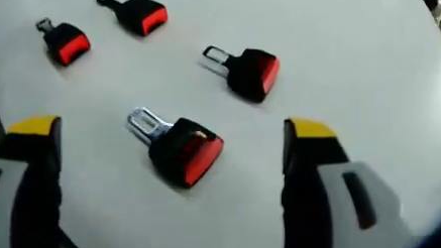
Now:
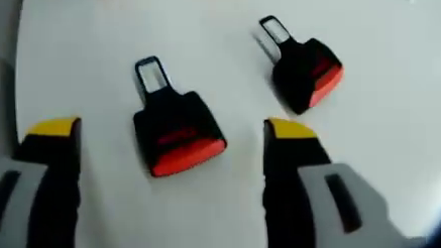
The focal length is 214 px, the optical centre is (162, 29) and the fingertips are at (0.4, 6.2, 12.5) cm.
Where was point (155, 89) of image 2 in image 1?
[152, 130]
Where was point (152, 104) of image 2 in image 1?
[156, 139]
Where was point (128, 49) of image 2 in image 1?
[113, 110]
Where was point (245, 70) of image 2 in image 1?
[206, 89]
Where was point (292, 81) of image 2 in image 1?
[244, 83]
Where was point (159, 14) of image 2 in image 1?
[124, 75]
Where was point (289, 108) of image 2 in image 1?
[252, 102]
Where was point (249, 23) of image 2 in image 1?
[195, 57]
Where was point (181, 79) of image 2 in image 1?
[165, 114]
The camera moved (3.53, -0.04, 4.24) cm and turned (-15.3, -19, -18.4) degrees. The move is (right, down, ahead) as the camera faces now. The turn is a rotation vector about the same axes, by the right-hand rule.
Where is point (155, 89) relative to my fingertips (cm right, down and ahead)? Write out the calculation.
Same point in image 1: (152, 130)
Lens distortion: too large to triangulate
Depth by eye ≈ 15.9 cm
Right of the camera = (x − centre x) × depth / focal length = (155 − 162) × 15.9 / 214 = -0.5 cm
Down from the camera = (y − centre y) × depth / focal length = (89 − 29) × 15.9 / 214 = 4.5 cm
Offset = (right, down, depth) − fingertips = (-0.5, 4.5, 15.9) − (0.4, 6.2, 12.5) = (-0.9, -1.7, 3.4) cm
Is that point where the fingertips would close? no
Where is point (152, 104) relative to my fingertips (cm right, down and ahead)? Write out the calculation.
Same point in image 1: (156, 139)
Lens distortion: too large to triangulate
Depth by eye ≈ 13.1 cm
Right of the camera ≈ -0.6 cm
Down from the camera ≈ 4.8 cm
Offset = (right, down, depth) − fingertips = (-0.6, 4.8, 13.1) − (0.4, 6.2, 12.5) = (-1.0, -1.4, 0.6) cm
Is that point where the fingertips would close? maybe
